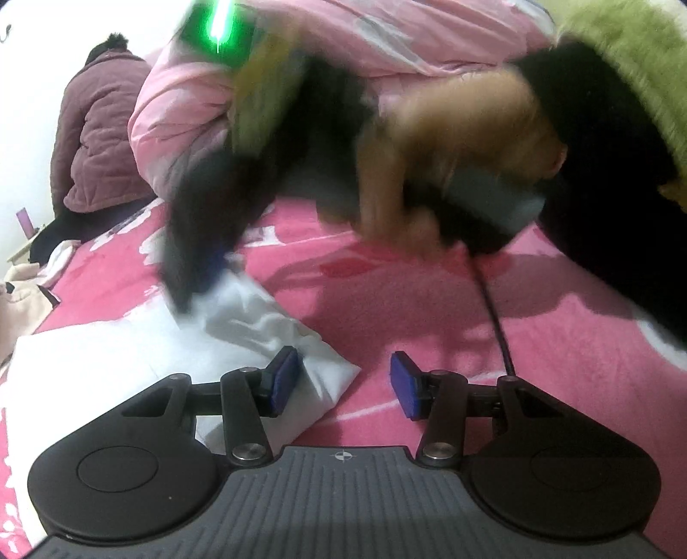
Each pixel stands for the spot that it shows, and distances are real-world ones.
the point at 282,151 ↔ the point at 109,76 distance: 102.1 cm
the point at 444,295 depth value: 19.5 cm
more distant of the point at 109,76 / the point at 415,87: The point at 109,76
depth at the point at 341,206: 15.3 cm
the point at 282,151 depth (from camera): 12.2 cm
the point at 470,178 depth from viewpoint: 12.7 cm
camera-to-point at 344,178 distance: 14.2 cm
